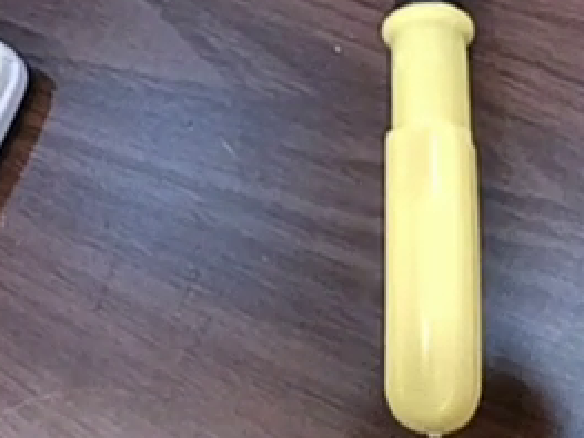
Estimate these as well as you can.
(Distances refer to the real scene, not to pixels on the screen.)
The direct distance between the spot at pixel (96, 254) and the spot at pixel (180, 83) works out to 4.5 centimeters.
A straight line from the spot at pixel (203, 130) to the spot at pixel (360, 174) would be 4.0 centimeters long.
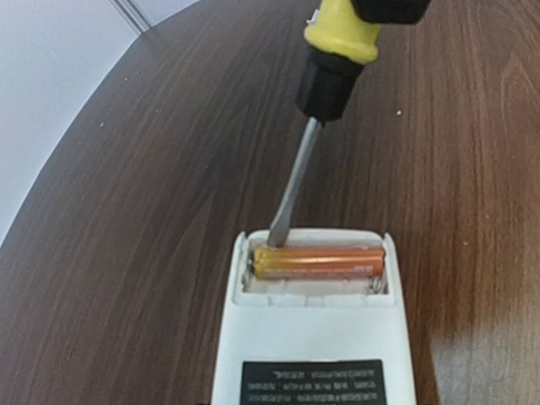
The direct distance between the spot at pixel (489, 185) and the spot at pixel (155, 328) works out to 18.4 centimeters.
A straight line from the spot at pixel (61, 163) to the spot at pixel (451, 272) would be 51.6 centimeters long.
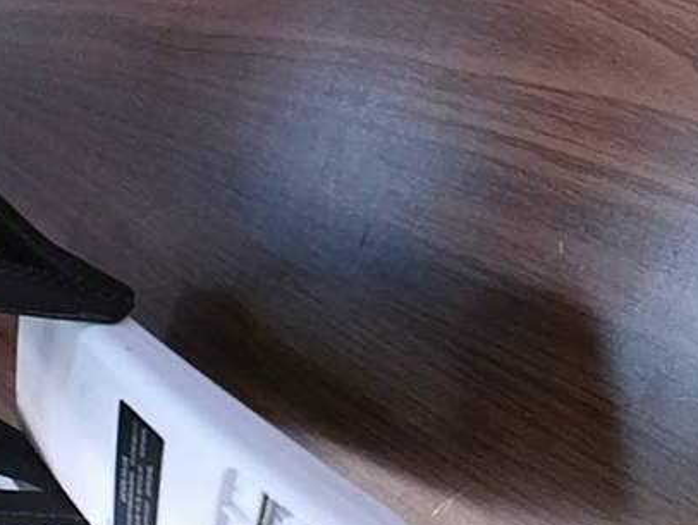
The direct distance between the spot at pixel (566, 198) and the spot at pixel (416, 98) works out to 5.7 centimeters.
A straight line from the spot at pixel (669, 405) to the spot at pixel (358, 152) would be 12.0 centimeters long.
